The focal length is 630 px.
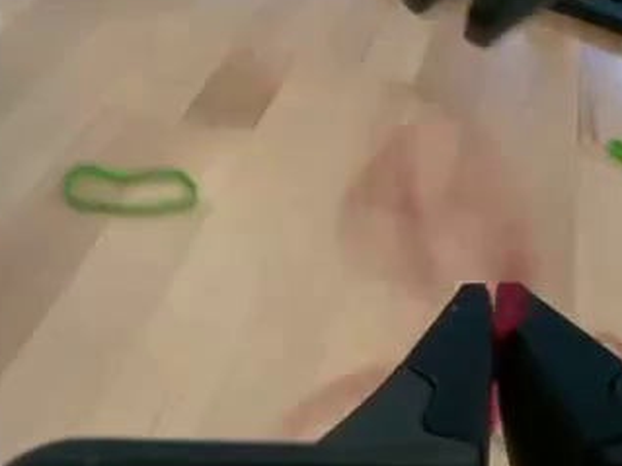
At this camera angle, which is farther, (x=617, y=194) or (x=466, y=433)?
(x=617, y=194)

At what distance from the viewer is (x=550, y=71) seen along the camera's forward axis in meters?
0.540

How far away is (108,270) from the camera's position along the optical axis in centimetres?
36.3

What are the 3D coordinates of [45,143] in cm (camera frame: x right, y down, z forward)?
(-15.8, -5.5, 40.9)

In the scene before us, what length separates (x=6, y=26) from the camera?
466 millimetres

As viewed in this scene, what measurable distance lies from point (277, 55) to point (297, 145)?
0.317 ft

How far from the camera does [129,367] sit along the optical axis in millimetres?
332

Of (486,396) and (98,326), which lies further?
(98,326)

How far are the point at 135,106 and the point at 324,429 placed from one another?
0.249 m

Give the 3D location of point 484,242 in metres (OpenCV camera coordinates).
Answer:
(0.116, 0.007, 0.409)

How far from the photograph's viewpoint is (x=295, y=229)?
39.6cm

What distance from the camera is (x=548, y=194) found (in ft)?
1.462

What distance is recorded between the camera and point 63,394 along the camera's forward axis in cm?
32.0

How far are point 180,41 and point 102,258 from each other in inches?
7.74

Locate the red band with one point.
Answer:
(509,307)

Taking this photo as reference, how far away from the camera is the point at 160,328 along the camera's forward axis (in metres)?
0.346

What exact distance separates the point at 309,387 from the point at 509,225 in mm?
183

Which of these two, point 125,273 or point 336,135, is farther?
point 336,135
